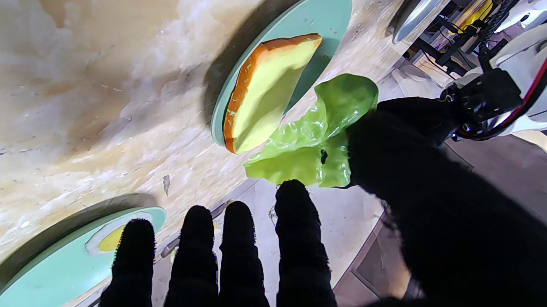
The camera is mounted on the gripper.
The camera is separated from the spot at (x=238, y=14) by 16.9 centimeters.
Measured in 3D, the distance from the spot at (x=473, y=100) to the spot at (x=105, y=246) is 40.7 centimeters.
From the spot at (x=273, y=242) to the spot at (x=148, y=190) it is 38.9 centimeters.
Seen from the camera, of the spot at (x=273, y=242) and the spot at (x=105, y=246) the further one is the spot at (x=273, y=242).
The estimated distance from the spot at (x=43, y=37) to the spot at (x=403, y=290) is 73.7 centimeters.
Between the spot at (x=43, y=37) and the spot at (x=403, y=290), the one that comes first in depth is the spot at (x=43, y=37).
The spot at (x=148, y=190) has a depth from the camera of 27.1 centimeters.
